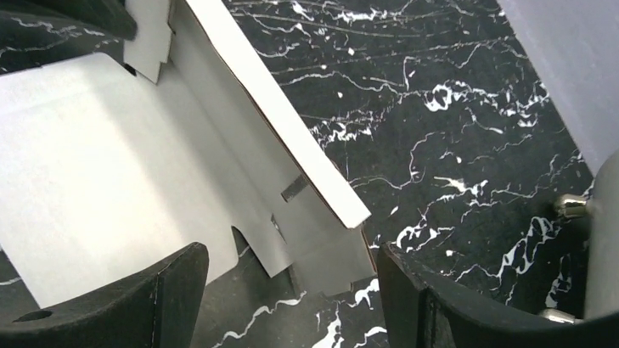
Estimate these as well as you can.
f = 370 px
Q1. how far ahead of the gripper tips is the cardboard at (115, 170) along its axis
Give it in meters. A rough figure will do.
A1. 0.07 meters

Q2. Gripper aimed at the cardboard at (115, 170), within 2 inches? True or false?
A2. False

